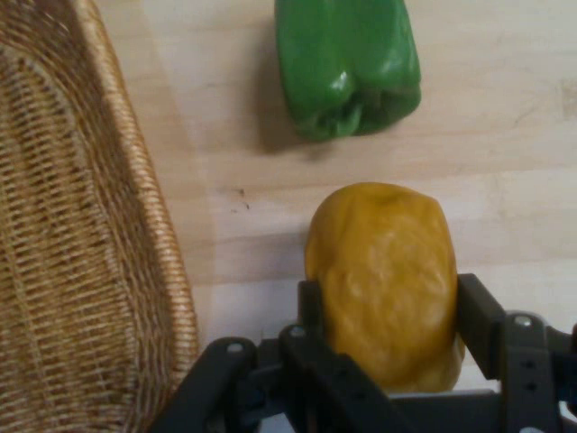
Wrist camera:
1. Estimate depth: the spot at <372, 212>. Tell me briefly.
Looks like 18.2 centimeters.
2. Estimate depth: the spot at <225, 34>. Tell me briefly.
Looks like 31.5 centimeters.
3. Estimate depth: the spot at <130, 211>. Tell me briefly.
Looks like 28.0 centimeters.
4. Estimate depth: the spot at <116, 231>. Tell me briefly.
Looks like 28.4 centimeters.
5. Estimate depth: the spot at <441, 98>. Tell me briefly.
Looks like 30.2 centimeters.
